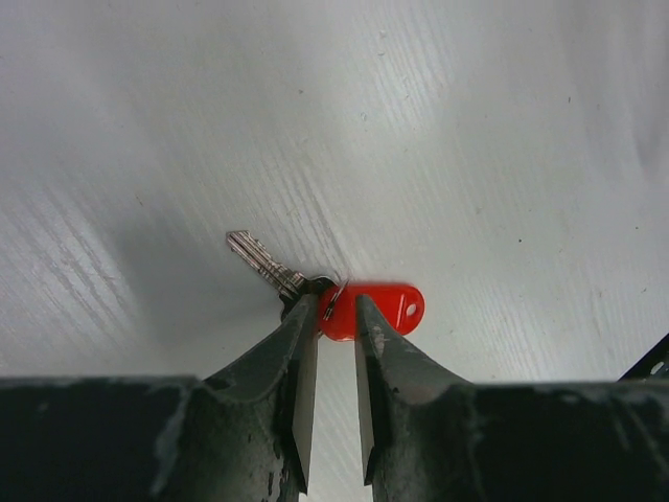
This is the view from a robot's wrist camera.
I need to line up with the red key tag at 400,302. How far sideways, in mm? 27 mm right
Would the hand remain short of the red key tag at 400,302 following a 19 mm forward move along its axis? no
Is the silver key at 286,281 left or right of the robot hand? left
